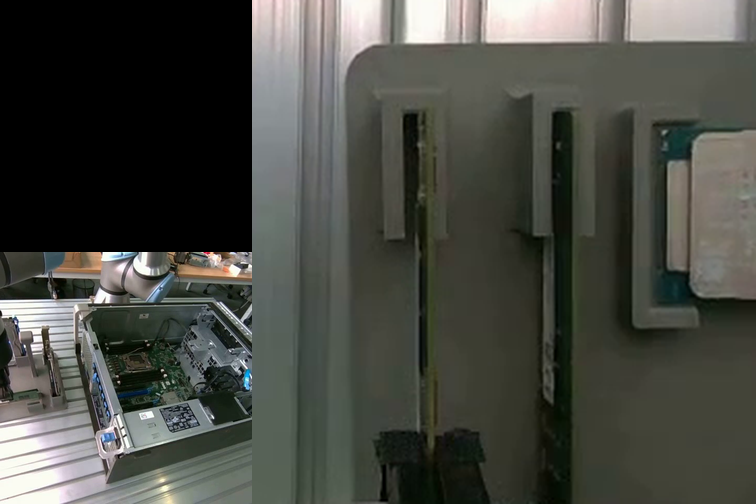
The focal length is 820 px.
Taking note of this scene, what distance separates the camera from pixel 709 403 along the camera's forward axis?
0.774 ft

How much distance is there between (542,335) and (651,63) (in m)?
0.079

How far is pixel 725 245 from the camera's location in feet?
0.714

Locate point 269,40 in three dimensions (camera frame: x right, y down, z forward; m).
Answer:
(-0.064, -0.058, 0.213)

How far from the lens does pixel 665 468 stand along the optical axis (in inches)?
9.30

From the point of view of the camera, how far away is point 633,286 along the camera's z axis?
0.218 meters

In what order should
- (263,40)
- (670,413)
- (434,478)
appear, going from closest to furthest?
(434,478) < (263,40) < (670,413)

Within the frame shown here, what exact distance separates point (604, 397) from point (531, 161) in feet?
0.234

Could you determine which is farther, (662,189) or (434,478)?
(662,189)

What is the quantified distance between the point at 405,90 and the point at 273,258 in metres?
0.059

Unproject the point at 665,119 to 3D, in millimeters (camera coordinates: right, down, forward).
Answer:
(41, -34, 214)

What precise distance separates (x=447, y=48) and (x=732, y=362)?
11.6cm

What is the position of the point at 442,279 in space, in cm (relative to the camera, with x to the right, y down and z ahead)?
(-1.7, 0.7, 22.0)

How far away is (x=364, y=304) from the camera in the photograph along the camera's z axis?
0.218 metres

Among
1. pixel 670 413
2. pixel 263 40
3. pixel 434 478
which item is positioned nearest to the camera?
pixel 434 478

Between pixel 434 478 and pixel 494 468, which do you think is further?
pixel 494 468

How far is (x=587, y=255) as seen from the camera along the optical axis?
0.224 m

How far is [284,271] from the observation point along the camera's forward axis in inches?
8.69

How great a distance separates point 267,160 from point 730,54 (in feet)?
0.422

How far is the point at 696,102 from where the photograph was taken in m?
0.225

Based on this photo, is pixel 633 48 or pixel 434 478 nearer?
pixel 434 478

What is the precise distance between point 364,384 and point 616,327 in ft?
0.231

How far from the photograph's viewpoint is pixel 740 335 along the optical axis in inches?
9.24
